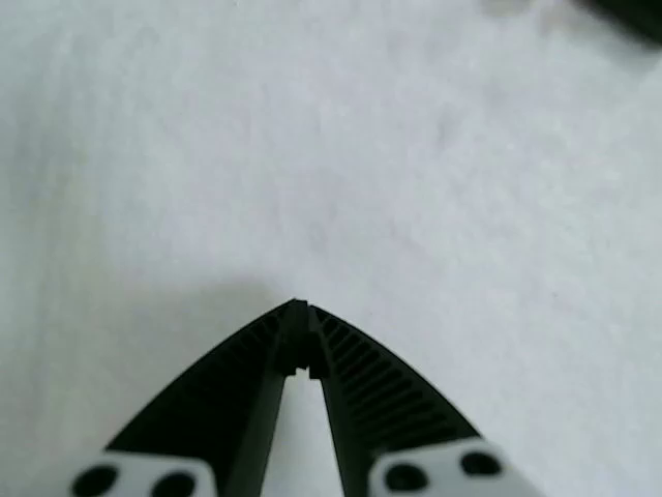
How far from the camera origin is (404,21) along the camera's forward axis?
151 mm

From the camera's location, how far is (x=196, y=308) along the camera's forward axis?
14.2cm

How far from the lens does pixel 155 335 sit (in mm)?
142

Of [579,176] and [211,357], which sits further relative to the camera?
[579,176]

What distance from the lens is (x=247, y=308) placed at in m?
0.141

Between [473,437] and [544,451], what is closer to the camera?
[473,437]

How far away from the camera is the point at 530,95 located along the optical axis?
145mm

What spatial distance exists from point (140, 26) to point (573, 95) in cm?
14.2

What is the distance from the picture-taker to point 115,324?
0.144 meters

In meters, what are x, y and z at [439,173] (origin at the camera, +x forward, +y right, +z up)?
(0.143, 0.033, 0.023)

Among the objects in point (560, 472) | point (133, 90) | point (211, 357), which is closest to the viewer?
point (211, 357)

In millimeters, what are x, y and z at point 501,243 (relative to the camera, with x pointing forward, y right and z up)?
(138, 50, 2)

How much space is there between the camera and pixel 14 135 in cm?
15.4

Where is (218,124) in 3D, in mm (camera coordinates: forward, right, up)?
(150, -36, 40)

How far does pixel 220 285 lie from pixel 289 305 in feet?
0.085

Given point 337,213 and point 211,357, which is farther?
point 337,213

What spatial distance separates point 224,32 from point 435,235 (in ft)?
0.314

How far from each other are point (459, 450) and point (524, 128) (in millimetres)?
103

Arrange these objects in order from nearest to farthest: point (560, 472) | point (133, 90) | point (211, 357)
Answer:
point (211, 357) → point (560, 472) → point (133, 90)

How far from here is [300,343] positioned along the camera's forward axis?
0.397ft

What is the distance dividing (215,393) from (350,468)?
0.030m

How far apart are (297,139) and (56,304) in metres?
0.091

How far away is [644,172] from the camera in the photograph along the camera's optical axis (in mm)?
139
